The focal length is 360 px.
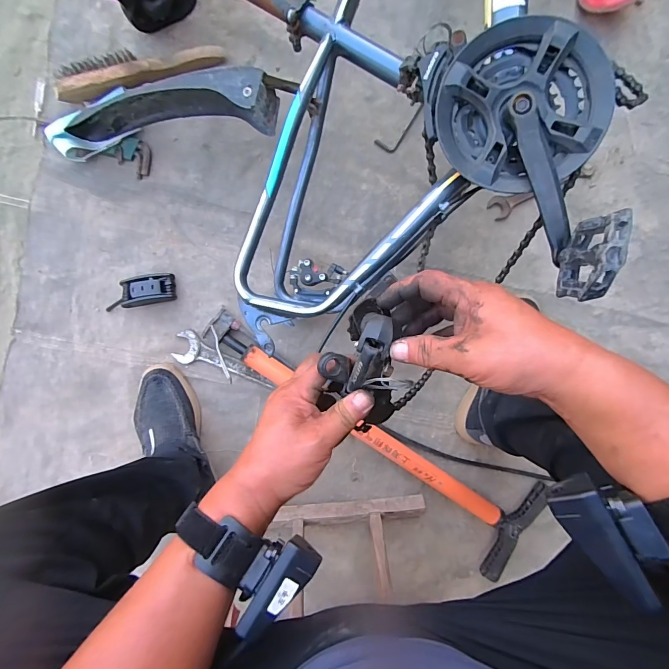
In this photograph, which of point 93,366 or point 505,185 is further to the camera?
point 93,366

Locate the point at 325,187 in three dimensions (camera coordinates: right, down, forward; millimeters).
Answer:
(-15, -250, 623)

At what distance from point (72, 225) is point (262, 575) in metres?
0.617

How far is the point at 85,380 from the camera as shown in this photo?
2.070 feet

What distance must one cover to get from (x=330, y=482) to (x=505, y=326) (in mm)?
536

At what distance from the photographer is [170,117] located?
56.4 cm

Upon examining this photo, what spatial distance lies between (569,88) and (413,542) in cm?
72.4

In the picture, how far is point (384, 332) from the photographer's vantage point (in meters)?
0.284

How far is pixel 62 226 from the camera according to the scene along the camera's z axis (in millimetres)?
597

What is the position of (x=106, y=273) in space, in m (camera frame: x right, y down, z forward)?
(-0.382, -0.102, 0.611)

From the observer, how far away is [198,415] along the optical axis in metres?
0.647

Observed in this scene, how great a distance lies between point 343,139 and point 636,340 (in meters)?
0.637

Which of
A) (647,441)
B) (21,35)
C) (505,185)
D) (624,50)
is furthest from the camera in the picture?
(624,50)

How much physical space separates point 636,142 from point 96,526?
0.984 meters

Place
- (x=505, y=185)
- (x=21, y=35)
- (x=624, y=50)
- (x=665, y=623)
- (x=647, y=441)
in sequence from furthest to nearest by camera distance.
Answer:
(x=624, y=50)
(x=21, y=35)
(x=505, y=185)
(x=665, y=623)
(x=647, y=441)

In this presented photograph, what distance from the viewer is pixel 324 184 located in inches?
24.48

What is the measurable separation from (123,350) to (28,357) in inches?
6.02

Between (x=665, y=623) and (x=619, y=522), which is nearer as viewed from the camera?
(x=619, y=522)

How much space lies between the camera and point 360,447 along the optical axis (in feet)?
2.224

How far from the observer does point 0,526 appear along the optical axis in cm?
31.1

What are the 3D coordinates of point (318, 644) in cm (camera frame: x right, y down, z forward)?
(-1.2, 23.9, 28.2)

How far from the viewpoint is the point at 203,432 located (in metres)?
0.655

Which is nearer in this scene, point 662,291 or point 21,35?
point 21,35
